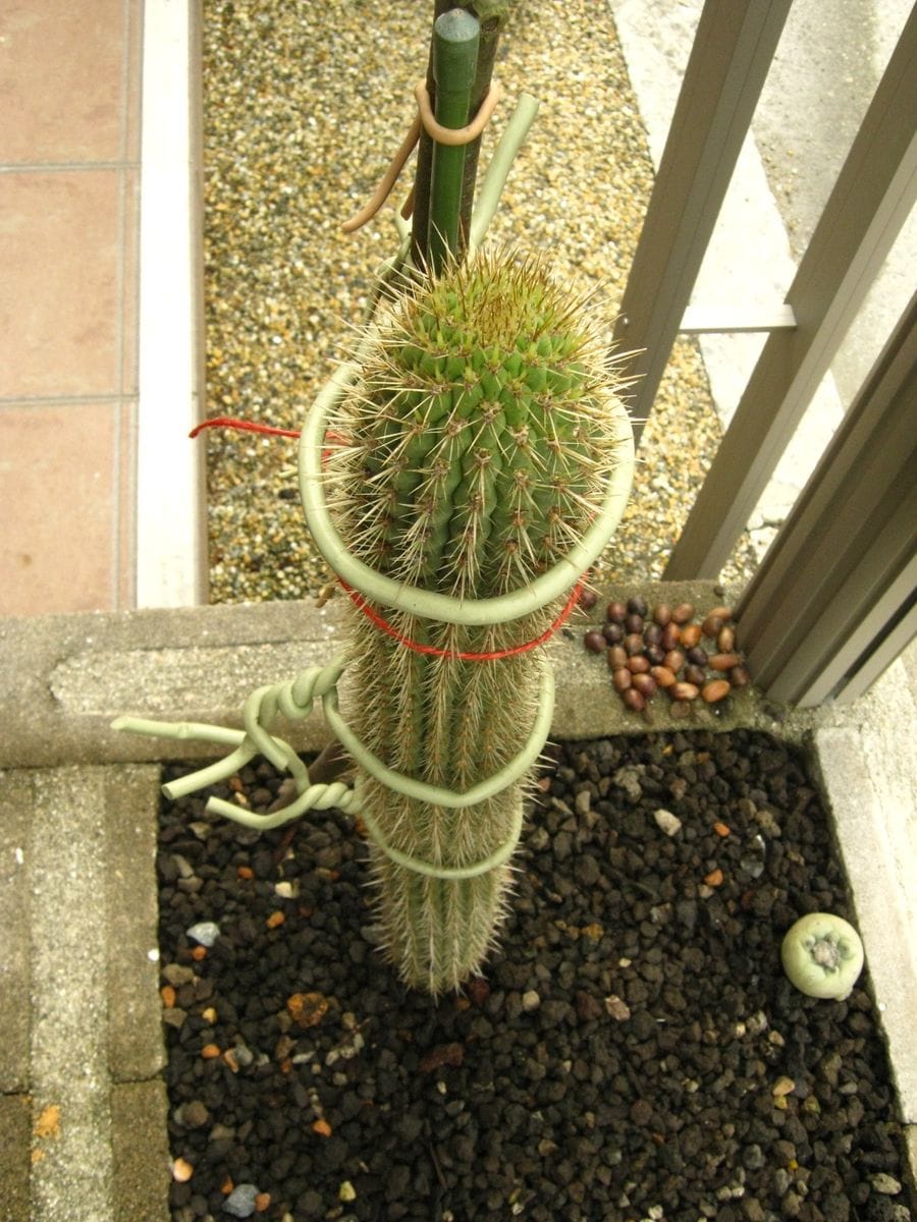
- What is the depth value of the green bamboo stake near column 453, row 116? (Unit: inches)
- About 27.5 inches.
